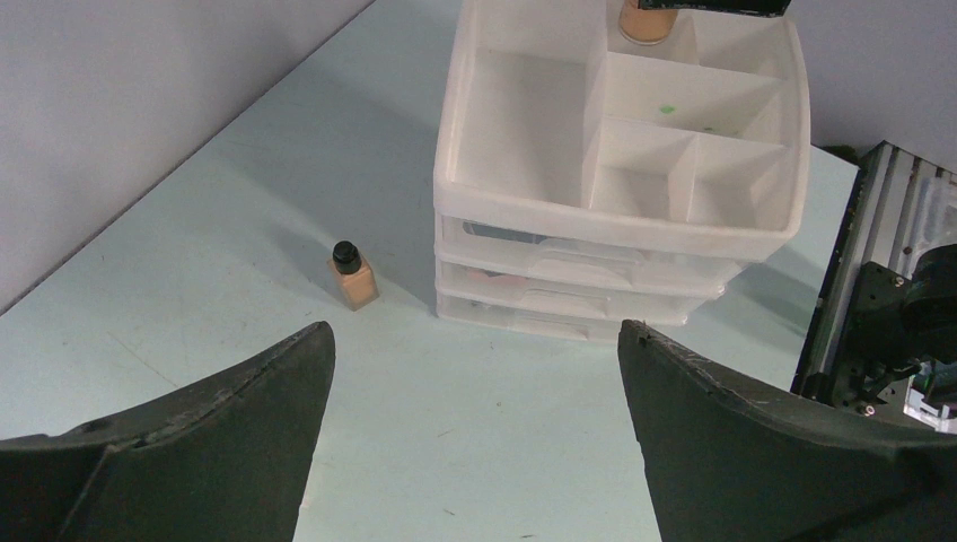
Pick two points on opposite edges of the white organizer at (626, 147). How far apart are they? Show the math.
Real span: about 23.1 cm
Edge pixels: (439, 141), (806, 181)
Span in pixels = sqrt((806 - 439)^2 + (181 - 141)^2) = 369 px
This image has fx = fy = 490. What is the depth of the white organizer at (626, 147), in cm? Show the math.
Depth = focal length * real span / span in pixels = 490 * 23.1 / 369 = 30.7 cm
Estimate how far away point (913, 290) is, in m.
0.45
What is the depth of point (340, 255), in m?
0.42
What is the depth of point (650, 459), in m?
0.12
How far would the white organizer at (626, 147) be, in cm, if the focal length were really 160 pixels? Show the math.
Depth = focal length * real span / span in pixels = 160 * 23.1 / 369 = 10.0 cm
